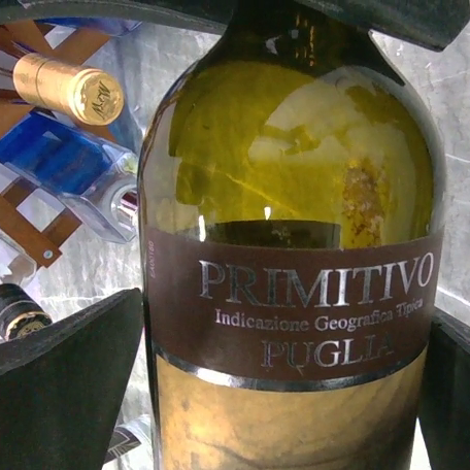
If the gripper picked up the black cap near (11,309), would it bring it closer to the camera or farther from the camera to place it at the wine bottle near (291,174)? Closer
Assuming the gripper does not move, does the black cap near (11,309) need to slide leftward to line up with it? No
Which side of the black cap near (11,309) is the wine bottle on in the image, left or right? Right
To put the black cap near (11,309) at the wine bottle, which way in the frame must it move? Answer with up or down. Up
